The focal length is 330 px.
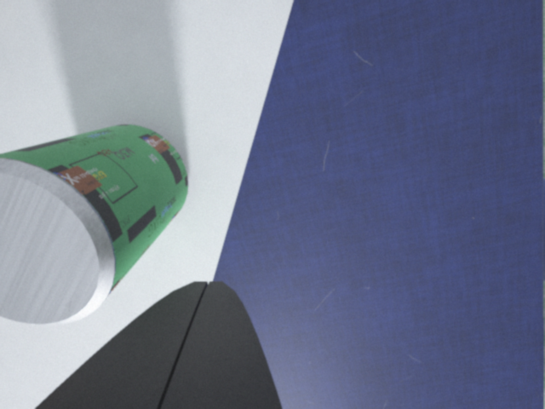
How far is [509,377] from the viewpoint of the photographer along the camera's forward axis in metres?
0.276

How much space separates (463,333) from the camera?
262 mm

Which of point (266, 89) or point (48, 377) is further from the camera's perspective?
point (48, 377)

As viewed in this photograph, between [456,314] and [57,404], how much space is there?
0.883ft

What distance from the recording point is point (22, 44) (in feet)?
0.663

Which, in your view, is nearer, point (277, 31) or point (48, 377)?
point (277, 31)

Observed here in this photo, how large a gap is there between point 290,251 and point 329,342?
91mm

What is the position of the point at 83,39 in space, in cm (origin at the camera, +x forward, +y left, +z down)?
(20.0, 11.6, -10.1)

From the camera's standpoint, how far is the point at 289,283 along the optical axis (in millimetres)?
254

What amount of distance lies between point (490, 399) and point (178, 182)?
0.320 m

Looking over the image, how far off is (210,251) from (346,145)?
125 millimetres

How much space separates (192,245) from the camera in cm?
24.6

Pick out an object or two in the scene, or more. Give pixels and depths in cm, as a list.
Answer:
- can (82,218): 12.0 cm

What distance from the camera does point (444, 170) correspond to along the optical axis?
8.56 inches

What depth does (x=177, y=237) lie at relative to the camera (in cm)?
24.4

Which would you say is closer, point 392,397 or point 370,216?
point 370,216

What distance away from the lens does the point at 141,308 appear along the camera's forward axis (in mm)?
269

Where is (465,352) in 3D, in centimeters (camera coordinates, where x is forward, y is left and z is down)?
(26.9, -15.9, 12.2)
